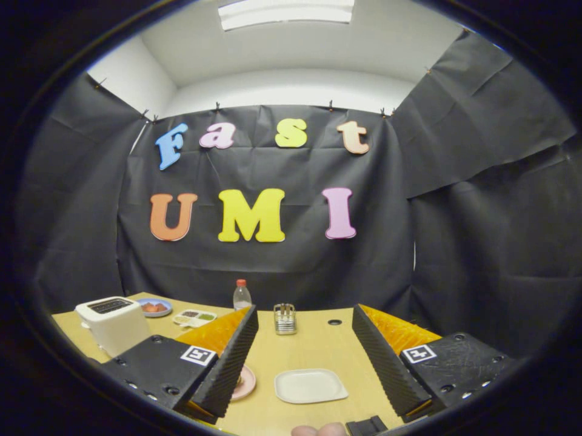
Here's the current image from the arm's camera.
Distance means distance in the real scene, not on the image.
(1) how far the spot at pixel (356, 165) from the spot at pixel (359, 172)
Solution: roughly 6.6 centimeters
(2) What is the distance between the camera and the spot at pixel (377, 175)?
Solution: roughly 104.9 centimeters
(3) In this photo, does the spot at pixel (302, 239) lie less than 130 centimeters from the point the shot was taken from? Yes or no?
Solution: yes
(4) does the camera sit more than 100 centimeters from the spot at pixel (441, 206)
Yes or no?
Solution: no
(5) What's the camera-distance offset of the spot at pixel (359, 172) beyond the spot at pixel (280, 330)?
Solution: roughly 49.1 centimeters
